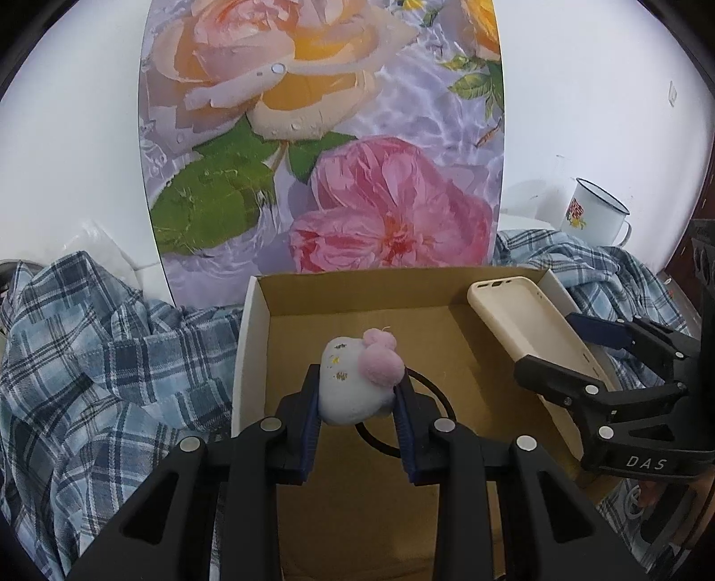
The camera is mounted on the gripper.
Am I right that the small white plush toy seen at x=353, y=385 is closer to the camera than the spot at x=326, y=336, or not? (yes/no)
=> yes
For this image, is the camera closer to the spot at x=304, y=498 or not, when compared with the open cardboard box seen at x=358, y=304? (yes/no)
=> yes
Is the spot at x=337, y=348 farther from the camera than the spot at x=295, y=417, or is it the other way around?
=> spot at x=337, y=348
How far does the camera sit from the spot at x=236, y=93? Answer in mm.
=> 131
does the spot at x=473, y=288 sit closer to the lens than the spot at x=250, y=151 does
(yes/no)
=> no
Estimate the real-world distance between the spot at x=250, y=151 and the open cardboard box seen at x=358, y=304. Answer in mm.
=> 131
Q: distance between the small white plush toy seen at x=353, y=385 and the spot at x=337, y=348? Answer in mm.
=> 21
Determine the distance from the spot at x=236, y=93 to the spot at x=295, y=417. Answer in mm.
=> 193
